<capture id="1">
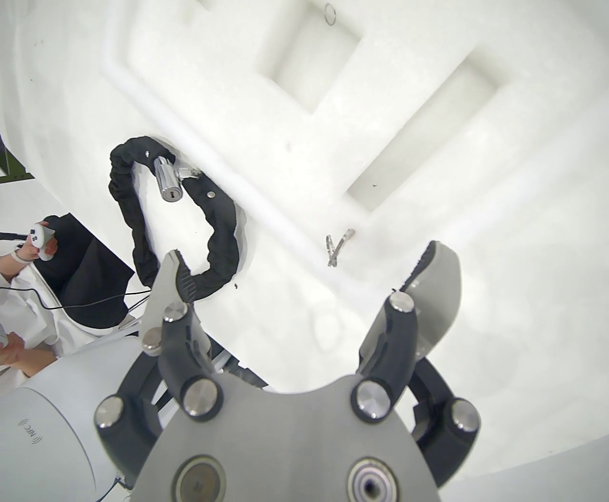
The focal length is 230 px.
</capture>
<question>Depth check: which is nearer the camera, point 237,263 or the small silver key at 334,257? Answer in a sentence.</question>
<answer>In the comparison between point 237,263 and the small silver key at 334,257, the closer to the camera is the small silver key at 334,257.</answer>
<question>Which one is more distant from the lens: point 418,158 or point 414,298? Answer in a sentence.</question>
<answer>For point 418,158 versus point 414,298, the deeper object is point 418,158.</answer>
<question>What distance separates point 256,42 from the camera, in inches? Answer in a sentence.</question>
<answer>The camera depth at point 256,42 is 5.3 inches.</answer>
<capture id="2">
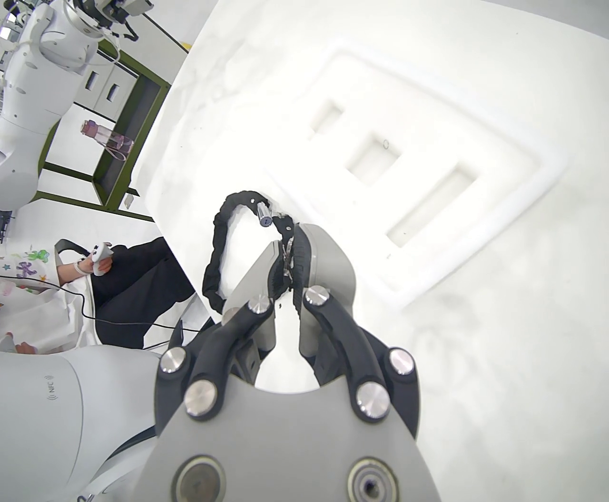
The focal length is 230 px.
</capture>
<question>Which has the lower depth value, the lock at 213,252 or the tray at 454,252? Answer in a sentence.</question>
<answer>Of the tray at 454,252 and the lock at 213,252, the one nearer the lens is the tray.</answer>
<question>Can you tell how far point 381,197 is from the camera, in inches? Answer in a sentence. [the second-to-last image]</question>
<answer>Seen from the camera, point 381,197 lies at a depth of 5.5 inches.</answer>
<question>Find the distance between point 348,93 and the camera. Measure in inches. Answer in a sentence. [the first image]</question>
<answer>Looking through the camera, point 348,93 is about 5.0 inches away.</answer>
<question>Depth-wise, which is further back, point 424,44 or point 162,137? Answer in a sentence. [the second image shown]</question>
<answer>Ranking point 424,44 and point 162,137 by depth, the farther comes out as point 162,137.</answer>
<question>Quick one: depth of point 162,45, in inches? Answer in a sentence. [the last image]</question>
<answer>The camera is separated from point 162,45 by 54.6 inches.</answer>
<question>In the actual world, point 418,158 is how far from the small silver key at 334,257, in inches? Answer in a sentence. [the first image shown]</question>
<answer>From point 418,158 to the small silver key at 334,257 it is 3.2 inches.</answer>
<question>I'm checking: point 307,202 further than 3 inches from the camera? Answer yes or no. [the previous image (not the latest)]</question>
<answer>Yes</answer>
